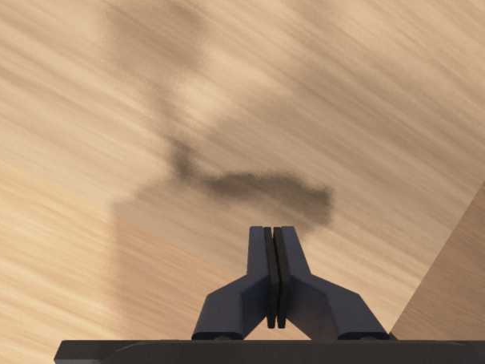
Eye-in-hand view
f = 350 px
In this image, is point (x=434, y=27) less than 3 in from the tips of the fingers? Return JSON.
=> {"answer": false}
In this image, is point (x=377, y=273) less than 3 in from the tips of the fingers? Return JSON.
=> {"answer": false}
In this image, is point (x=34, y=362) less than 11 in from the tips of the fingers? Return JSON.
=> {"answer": true}
